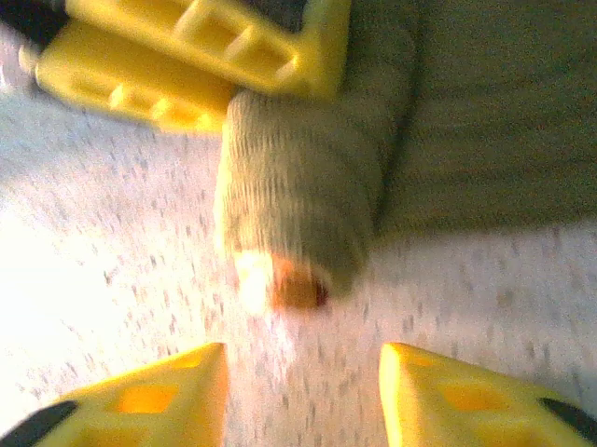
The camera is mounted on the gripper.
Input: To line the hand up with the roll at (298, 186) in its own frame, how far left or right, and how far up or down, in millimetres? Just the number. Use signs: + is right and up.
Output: [-2, 44]
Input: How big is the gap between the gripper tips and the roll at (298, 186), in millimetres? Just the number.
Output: 45
